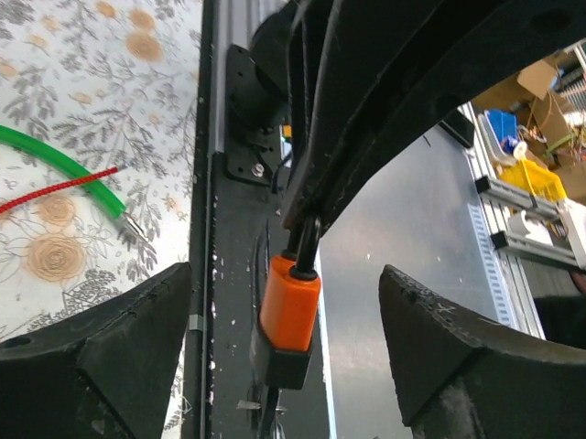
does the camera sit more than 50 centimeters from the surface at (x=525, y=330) yes
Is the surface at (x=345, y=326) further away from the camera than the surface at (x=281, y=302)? yes
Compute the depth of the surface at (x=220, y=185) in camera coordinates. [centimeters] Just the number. 42
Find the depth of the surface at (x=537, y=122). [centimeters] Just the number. 303
